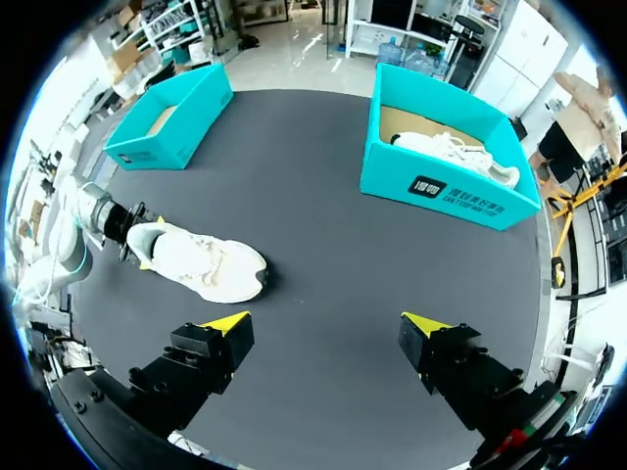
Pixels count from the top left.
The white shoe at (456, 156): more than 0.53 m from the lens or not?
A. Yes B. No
B

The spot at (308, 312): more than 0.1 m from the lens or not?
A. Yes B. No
A

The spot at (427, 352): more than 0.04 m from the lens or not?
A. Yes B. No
A

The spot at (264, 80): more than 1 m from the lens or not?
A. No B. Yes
B

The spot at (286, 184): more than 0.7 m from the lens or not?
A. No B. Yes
A

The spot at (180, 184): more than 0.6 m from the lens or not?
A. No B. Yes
A

